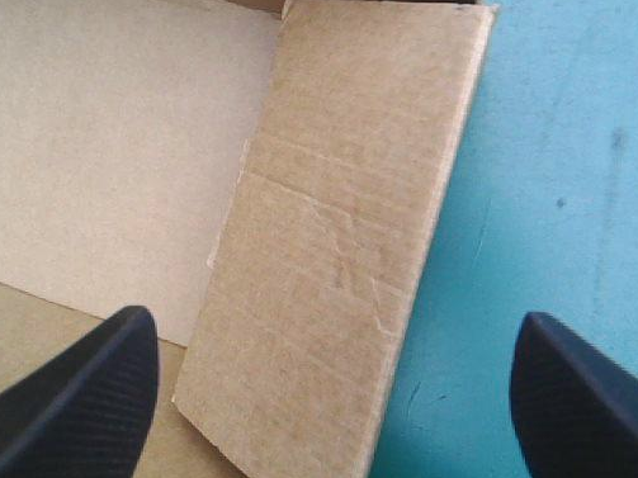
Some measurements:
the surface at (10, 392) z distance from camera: 0.090 meters
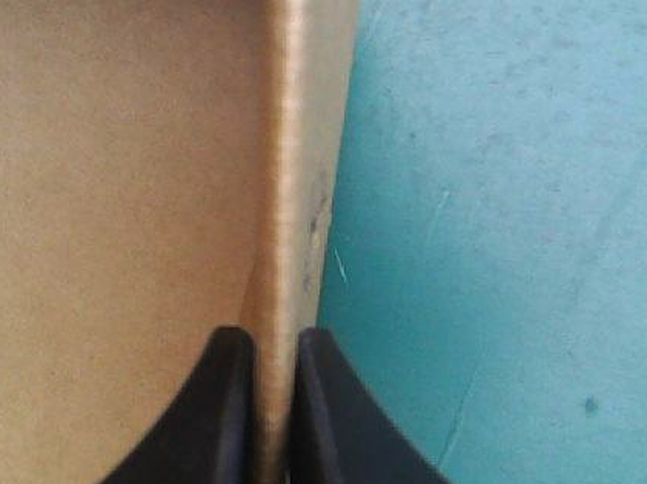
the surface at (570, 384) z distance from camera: 0.213 meters
